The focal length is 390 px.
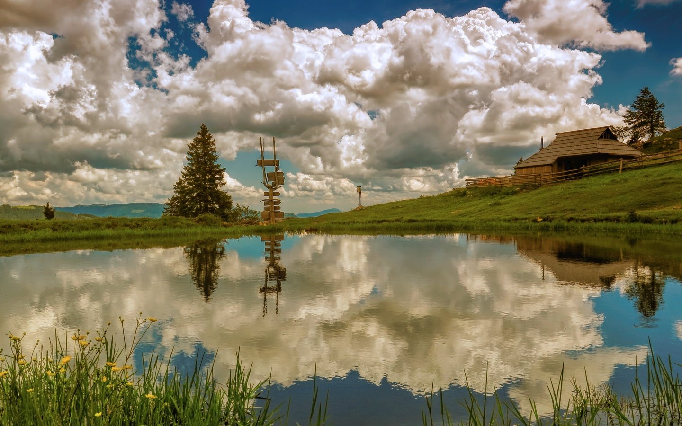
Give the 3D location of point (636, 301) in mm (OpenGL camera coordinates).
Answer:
(6729, -2010, -8781)

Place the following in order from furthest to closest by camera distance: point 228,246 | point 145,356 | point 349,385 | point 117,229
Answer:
point 117,229 > point 228,246 > point 145,356 > point 349,385

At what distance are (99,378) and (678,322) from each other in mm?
9283

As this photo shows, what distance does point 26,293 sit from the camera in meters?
9.85

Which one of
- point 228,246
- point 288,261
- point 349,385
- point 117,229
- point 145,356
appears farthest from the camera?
point 117,229

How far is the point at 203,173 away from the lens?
5250cm

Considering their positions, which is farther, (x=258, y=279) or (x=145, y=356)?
(x=258, y=279)

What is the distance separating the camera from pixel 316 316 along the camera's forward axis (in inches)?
306

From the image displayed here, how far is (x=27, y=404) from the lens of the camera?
3.07 metres

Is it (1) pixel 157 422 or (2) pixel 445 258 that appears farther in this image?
(2) pixel 445 258

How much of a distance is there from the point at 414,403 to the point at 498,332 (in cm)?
300

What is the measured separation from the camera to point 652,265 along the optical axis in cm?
1315

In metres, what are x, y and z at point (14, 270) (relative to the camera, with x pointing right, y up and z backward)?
(-11.52, -2.03, -13.64)

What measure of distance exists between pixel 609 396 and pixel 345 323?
419cm

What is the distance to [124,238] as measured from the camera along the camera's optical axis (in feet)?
90.9

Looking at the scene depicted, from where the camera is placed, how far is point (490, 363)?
17.5ft

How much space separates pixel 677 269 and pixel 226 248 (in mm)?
19490

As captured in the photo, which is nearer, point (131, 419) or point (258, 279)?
point (131, 419)

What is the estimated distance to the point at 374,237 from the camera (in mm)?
28031

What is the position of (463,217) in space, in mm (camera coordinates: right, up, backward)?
(14389, -527, -45188)

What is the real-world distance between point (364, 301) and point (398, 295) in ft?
3.42

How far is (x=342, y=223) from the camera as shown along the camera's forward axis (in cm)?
4400

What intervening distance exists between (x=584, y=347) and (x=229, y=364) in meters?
5.33
